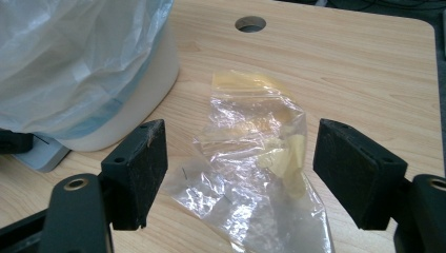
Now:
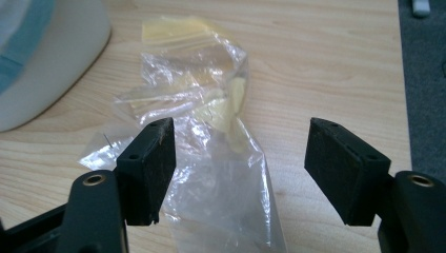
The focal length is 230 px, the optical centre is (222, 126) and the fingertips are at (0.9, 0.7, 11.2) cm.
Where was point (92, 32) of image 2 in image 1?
[167, 74]
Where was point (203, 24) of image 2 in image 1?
[267, 81]
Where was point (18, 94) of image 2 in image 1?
[113, 124]
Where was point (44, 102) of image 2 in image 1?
[127, 130]
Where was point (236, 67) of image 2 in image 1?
[295, 123]
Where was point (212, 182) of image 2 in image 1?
[271, 220]
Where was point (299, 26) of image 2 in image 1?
[345, 85]
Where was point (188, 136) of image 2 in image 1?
[250, 177]
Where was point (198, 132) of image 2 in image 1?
[260, 175]
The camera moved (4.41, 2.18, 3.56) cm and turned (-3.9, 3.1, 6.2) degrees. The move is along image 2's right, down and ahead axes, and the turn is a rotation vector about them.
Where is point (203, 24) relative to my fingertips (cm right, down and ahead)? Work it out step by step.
Same point in image 1: (267, 81)
Lens distortion: small
Corrected for the turn = (267, 81) rotated by (3.9, -3.1, -6.2) degrees = (249, 61)
Parallax in x = 249 - 203 = 46 px
Pixels from centre = 249 - 222 = 27 px
Depth = (focal length * move right - pixels from centre * move ahead) / parallax = (230 * 4.41 - 27 * 3.56) / 46 = (1014.3 - 96.12) / 46 = 918.18 / 46 = 20.0 cm
Right of the camera = (x - centre x) * depth / focal length = (203 - 222) * 20.0 / 230 = -1.7 cm
Down from the camera = (y - centre y) * depth / focal length = (24 - 126) * 20.0 / 230 = -8.9 cm
Offset = (right, down, depth) - fingertips = (-1.7, -8.9, 20.0) - (0.9, 0.7, 11.2) = (-2.6, -9.6, 8.8) cm
Between the fingers? no
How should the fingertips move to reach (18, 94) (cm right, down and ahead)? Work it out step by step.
Same point in image 1: (113, 124)
Lens distortion: small
Corrected for the turn = (113, 124) rotated by (3.9, -3.1, -6.2) degrees = (97, 121)
Parallax in x = 97 - 18 = 79 px
Pixels from centre = 97 - 222 = -125 px
Depth = (focal length * move right - pixels from centre * move ahead) / parallax = (230 * 4.41 - (-125) * 3.56) / 79 = (1014.3 - (-445)) / 79 = 1459.3 / 79 = 18.5 cm
Right of the camera: about -16.6 cm
Down from the camera: about -2.6 cm
Offset = (right, down, depth) - fingertips = (-16.6, -2.6, 18.5) - (0.9, 0.7, 11.2) = (-17.5, -3.3, 7.3) cm
Between the fingers? no
